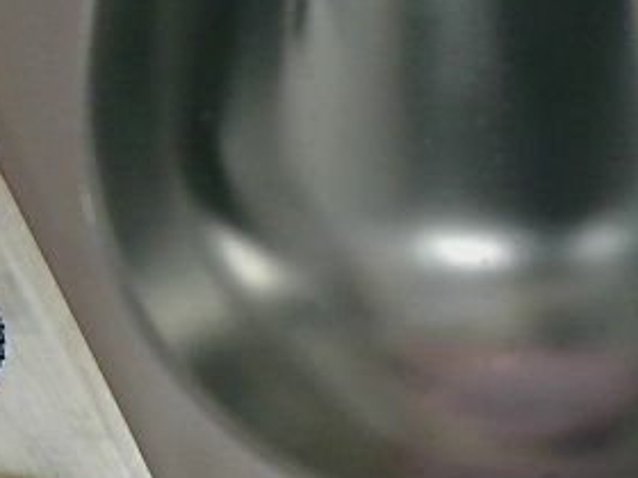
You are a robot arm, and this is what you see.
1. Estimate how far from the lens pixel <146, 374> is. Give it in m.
~0.437 meters
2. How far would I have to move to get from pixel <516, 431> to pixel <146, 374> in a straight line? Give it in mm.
~354 millimeters
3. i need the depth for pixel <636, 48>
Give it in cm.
~10.7 centimeters
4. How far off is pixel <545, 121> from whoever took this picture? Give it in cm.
~10.0 centimeters
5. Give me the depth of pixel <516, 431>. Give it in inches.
~3.8 inches
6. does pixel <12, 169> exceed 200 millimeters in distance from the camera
yes
